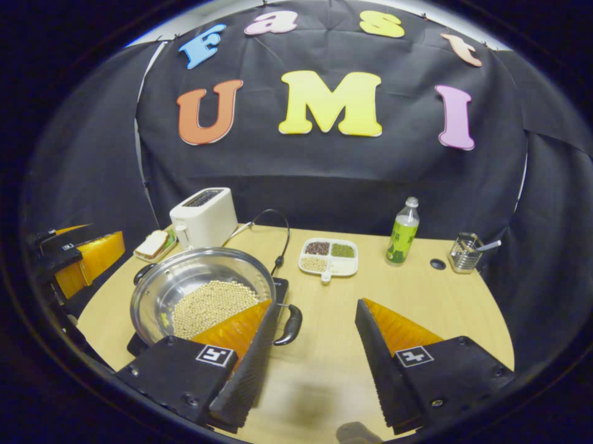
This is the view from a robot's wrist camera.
The straight-line distance between the cooktop at (x=281, y=285) and the pot at (x=165, y=290) is 0.245 m.
As far as I can tell, the pot at (x=165, y=290) is 0.303 m from the camera.
Along the camera's viewing axis, the cooktop at (x=281, y=285) is 0.399 m out.
